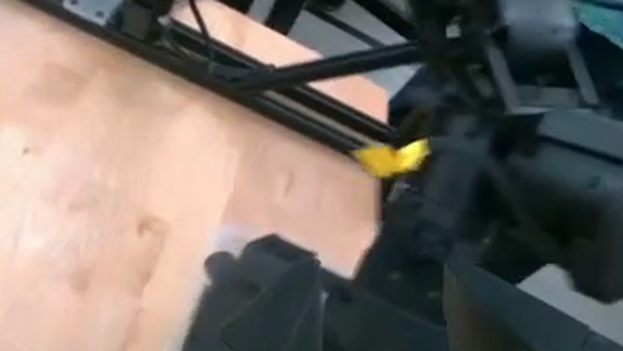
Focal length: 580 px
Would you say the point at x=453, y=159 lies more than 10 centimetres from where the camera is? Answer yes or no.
Yes
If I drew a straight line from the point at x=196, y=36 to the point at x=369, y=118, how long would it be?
About 25.3 centimetres
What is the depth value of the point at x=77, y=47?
About 65.6 centimetres
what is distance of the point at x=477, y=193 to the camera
About 28.8 centimetres
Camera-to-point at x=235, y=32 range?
About 78.8 centimetres
